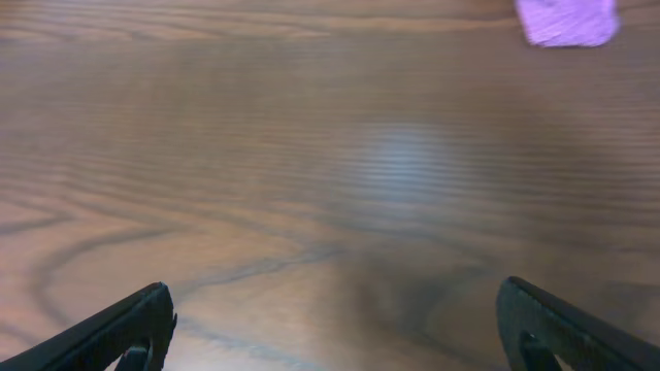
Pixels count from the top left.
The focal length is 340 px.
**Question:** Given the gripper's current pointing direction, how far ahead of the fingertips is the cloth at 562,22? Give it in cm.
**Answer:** 18.0 cm

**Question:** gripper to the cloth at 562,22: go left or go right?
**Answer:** right

